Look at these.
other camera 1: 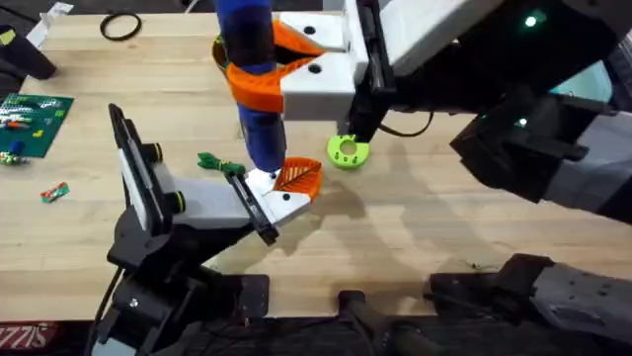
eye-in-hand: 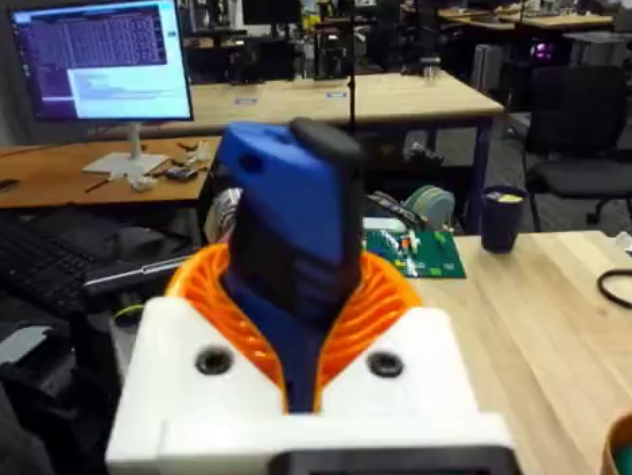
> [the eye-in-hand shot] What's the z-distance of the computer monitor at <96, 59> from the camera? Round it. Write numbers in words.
One hundred fifty-three centimetres
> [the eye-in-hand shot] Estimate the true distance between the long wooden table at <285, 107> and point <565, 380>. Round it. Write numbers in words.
Two hundred five centimetres
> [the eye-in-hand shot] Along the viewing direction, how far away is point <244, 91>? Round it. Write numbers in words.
Two hundred eighty-seven centimetres
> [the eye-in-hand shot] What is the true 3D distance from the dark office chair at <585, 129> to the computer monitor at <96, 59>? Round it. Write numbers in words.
Two hundred twenty-eight centimetres
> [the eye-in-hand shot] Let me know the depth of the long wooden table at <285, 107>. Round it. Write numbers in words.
Two hundred forty-four centimetres
